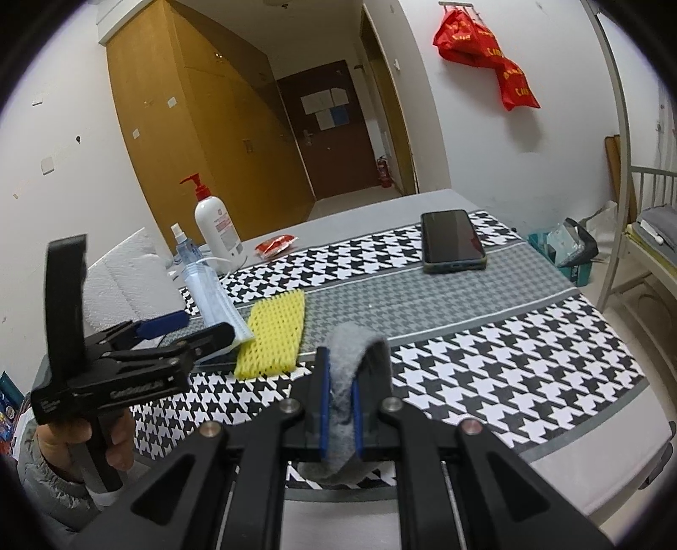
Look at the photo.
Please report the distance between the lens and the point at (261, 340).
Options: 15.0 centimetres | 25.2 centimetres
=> 25.2 centimetres
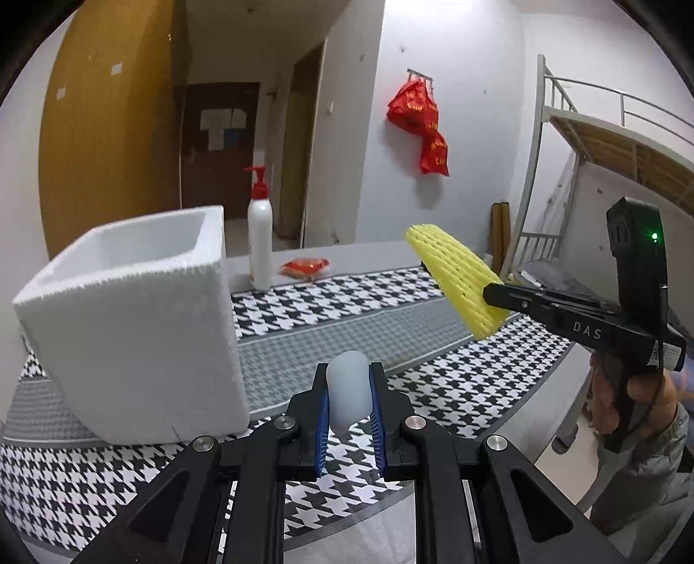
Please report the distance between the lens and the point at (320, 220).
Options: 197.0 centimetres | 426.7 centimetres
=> 197.0 centimetres
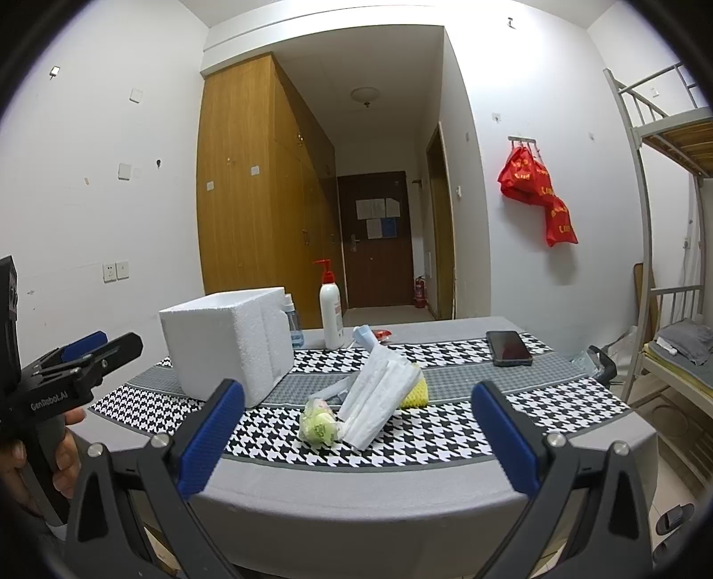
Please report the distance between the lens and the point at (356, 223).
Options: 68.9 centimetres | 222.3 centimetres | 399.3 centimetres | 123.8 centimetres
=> 399.3 centimetres
